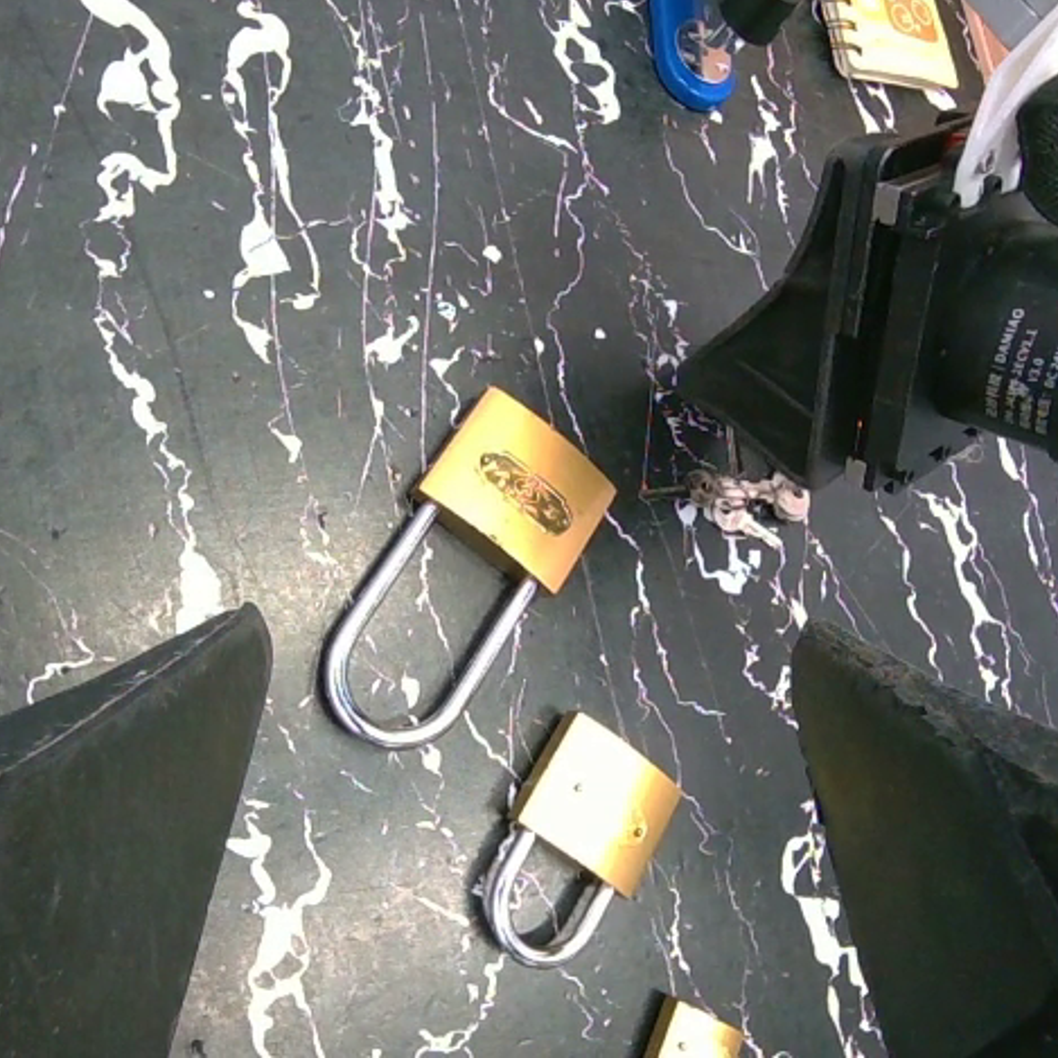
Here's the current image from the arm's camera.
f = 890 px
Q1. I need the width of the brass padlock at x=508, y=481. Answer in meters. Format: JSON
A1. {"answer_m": 0.046}

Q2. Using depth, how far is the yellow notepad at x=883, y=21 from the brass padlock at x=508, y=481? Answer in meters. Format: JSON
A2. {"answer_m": 0.321}

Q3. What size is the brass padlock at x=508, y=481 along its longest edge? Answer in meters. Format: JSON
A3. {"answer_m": 0.113}

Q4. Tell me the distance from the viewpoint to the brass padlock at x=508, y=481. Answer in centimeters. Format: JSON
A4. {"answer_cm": 28.0}

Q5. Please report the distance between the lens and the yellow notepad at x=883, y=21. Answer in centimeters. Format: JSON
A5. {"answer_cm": 42.2}

